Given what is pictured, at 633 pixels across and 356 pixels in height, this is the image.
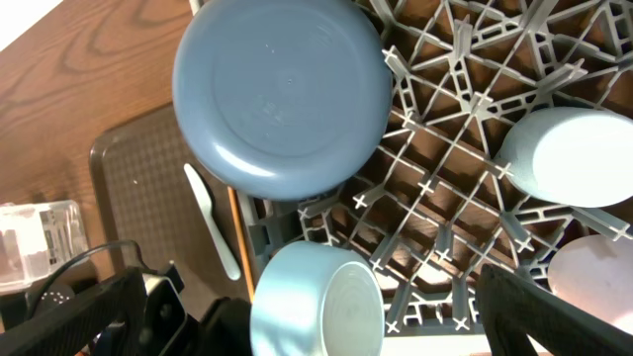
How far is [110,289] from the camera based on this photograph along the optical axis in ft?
0.256

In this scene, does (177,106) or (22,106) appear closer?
(177,106)

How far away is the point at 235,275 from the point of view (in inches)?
16.89

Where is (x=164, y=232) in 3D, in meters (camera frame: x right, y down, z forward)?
(-0.223, 0.085, 0.480)

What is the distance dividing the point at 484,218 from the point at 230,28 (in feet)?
0.912

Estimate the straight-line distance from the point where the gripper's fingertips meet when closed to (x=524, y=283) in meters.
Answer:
0.055

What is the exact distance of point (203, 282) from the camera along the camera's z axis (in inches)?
18.01

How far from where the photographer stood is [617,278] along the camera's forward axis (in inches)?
8.35

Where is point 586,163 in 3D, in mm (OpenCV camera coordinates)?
(158, -7, 185)

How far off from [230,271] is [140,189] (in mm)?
199

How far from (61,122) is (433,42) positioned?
62.1 cm

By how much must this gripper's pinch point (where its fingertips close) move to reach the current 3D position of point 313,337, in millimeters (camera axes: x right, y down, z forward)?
(0, 56, 85)

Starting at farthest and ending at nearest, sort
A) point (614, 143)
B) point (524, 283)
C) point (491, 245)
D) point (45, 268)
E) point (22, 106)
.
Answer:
point (22, 106) > point (45, 268) > point (491, 245) > point (614, 143) > point (524, 283)

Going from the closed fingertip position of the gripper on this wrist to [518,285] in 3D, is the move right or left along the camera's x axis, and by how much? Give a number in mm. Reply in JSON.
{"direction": "right", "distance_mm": 50}

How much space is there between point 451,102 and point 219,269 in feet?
1.170

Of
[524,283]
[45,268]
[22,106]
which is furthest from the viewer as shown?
[22,106]

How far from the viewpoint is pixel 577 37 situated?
25.7cm

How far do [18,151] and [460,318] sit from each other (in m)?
0.814

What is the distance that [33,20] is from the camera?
1.857 feet

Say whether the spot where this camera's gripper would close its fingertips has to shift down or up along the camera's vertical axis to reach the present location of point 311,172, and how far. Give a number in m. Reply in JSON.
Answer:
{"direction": "up", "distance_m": 0.038}

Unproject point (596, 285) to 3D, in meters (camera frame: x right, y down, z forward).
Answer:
(0.195, 0.075, 0.219)

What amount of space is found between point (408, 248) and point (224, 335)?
0.634ft

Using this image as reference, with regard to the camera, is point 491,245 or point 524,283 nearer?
point 524,283

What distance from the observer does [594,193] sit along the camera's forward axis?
18.5cm

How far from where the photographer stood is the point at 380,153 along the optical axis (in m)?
0.337

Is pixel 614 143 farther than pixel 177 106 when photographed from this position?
No

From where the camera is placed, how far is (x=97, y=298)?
0.073 meters
